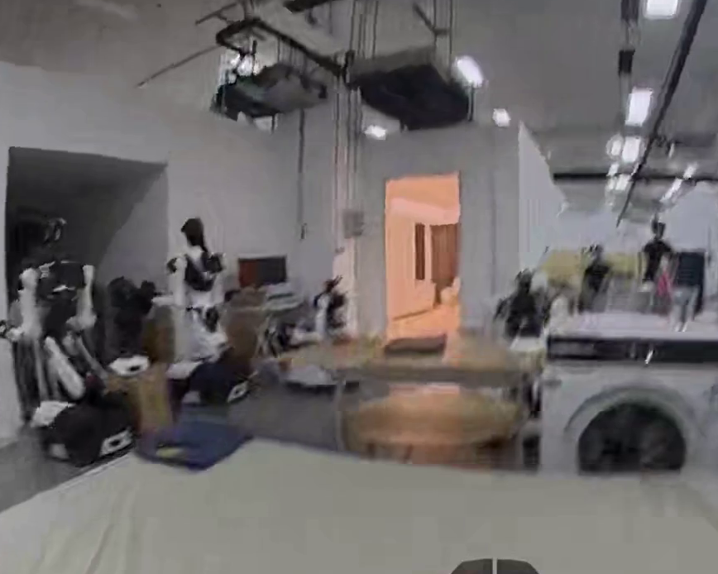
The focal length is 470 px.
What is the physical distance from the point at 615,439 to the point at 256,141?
19.602 ft

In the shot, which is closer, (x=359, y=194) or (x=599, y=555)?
(x=599, y=555)

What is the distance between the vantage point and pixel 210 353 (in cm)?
392.4

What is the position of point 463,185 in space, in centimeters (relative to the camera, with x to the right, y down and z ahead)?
(138.6, -141.8, 631.9)

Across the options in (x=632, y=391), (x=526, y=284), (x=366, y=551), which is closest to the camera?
(x=366, y=551)

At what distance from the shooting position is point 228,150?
19.162 ft

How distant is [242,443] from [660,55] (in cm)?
885.1

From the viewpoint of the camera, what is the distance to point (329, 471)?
1.081 meters

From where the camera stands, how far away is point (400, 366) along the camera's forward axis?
1.569 metres

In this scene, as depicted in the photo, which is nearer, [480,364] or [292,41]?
[480,364]

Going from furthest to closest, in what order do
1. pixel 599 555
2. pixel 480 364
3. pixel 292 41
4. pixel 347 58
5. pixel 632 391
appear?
pixel 347 58 → pixel 292 41 → pixel 480 364 → pixel 632 391 → pixel 599 555

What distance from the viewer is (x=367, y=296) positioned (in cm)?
695.1

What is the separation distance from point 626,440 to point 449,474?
2.112 ft

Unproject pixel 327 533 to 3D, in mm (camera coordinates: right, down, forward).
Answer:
(-77, 436, 779)

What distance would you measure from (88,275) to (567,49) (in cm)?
792.2

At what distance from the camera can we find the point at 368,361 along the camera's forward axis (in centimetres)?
166.2

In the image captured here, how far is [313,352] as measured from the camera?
1.884 metres

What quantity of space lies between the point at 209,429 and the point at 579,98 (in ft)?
29.228

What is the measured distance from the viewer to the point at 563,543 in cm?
64.4

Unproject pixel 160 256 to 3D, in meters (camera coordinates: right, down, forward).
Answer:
(-2.246, -0.384, 5.104)

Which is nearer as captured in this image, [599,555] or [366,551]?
[599,555]

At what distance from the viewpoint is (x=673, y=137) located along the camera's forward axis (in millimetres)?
6903

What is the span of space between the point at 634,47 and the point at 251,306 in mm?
7370
